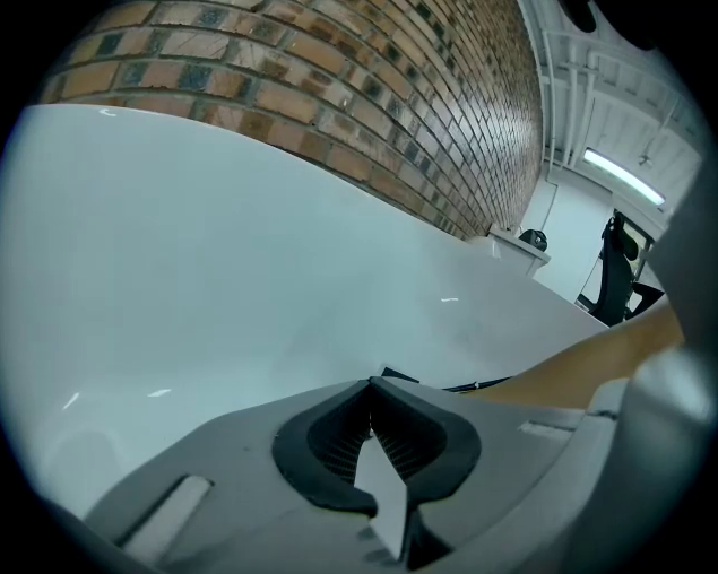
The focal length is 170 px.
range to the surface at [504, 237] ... 100 centimeters.
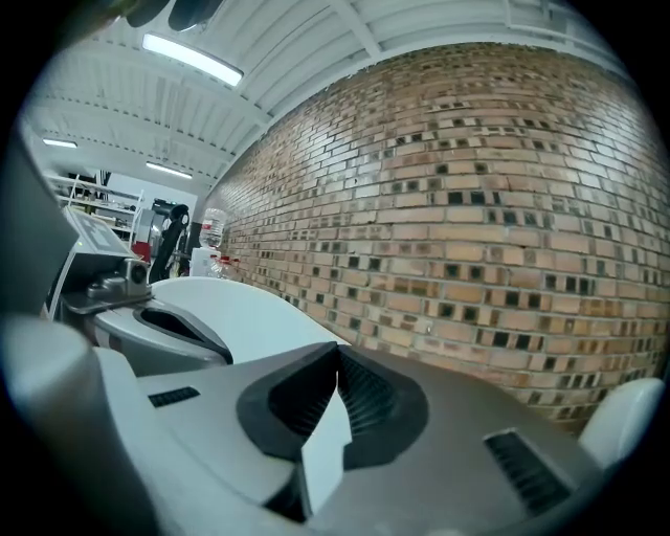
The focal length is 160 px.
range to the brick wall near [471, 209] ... 39 centimeters.
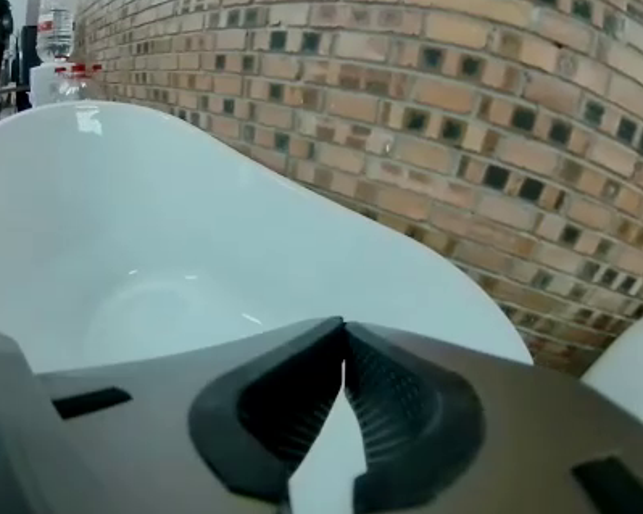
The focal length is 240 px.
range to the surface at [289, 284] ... 63 centimeters.
